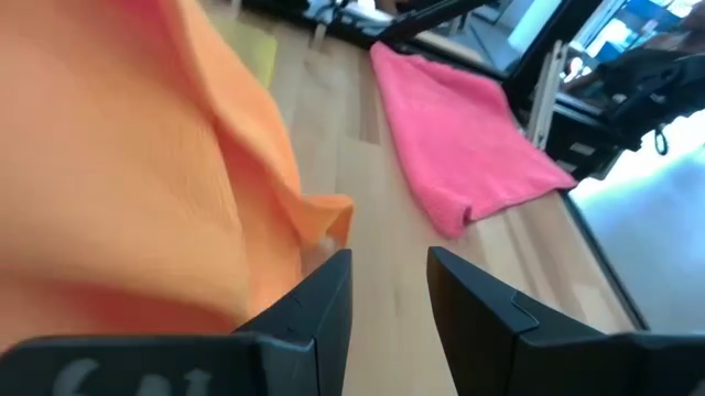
I need to center on the pink towel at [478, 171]. Shift left or right?
Right, I think.

What forward advance puts the fingertips level with the pink towel?
About 0.266 m, forward only.

